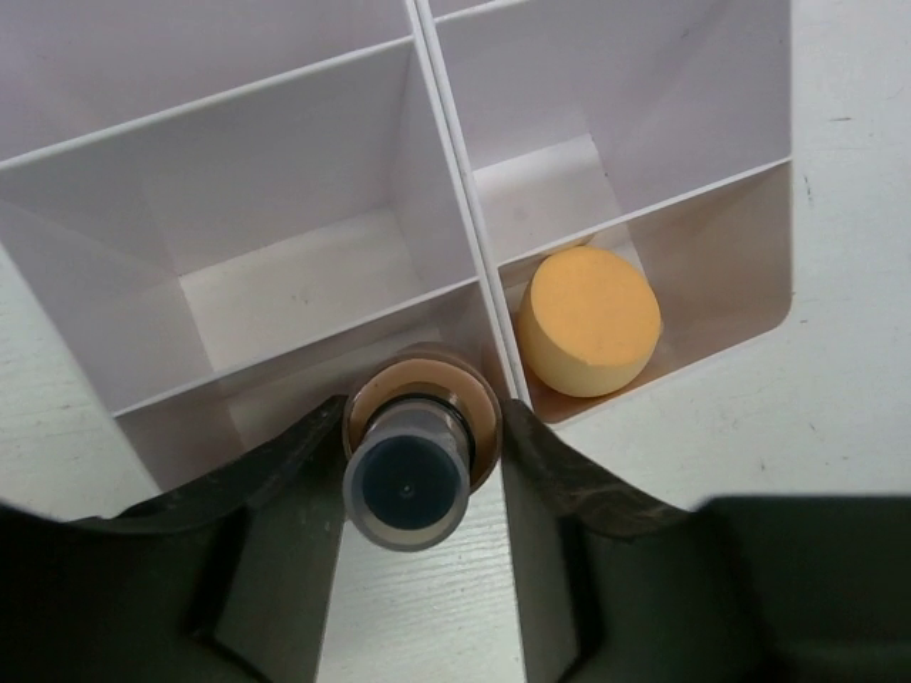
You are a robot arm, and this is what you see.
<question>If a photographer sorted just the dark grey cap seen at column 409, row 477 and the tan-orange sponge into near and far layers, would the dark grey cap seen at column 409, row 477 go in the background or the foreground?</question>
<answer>the foreground</answer>
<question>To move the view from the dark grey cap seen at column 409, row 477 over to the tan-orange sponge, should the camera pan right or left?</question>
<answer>right</answer>
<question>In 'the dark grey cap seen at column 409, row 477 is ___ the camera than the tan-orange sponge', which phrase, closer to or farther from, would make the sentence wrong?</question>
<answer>farther from</answer>
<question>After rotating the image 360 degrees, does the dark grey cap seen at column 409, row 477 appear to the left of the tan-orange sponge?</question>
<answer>yes</answer>
